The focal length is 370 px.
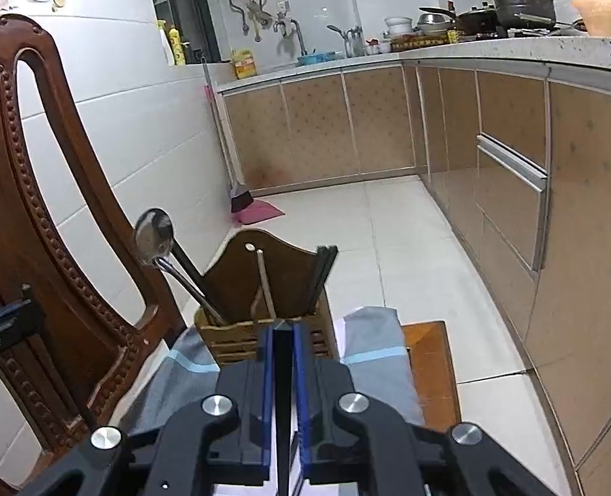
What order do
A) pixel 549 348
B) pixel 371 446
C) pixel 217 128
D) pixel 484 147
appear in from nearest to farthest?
1. pixel 371 446
2. pixel 549 348
3. pixel 484 147
4. pixel 217 128

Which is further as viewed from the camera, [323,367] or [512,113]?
[512,113]

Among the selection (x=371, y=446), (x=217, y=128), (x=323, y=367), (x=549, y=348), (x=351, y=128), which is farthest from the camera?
(x=351, y=128)

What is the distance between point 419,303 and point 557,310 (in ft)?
1.869

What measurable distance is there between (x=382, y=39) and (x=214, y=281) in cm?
217.2

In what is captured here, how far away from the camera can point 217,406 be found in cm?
8.0

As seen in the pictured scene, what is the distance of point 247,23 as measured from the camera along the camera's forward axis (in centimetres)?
231.5

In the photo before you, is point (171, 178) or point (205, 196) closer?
point (171, 178)

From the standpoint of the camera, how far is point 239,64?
8.000ft

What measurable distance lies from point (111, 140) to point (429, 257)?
1262 millimetres

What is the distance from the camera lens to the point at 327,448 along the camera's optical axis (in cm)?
7.4

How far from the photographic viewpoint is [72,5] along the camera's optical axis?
790 mm

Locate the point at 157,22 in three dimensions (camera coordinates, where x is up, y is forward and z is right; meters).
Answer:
(1.048, 1.355, -0.672)

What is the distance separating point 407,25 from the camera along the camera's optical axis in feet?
5.952

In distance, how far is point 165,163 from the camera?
1.390 m

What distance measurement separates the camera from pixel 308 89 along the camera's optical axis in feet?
6.778

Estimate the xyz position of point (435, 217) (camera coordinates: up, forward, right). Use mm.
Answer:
(146, 1718, 639)

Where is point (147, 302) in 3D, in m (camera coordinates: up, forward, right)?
(-0.083, 0.508, -0.236)

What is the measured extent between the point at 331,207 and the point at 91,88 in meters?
1.433

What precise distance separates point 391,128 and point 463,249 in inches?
41.27

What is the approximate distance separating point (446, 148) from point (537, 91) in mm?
839

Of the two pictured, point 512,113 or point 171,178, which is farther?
point 171,178

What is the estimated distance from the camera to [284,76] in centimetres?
204.2
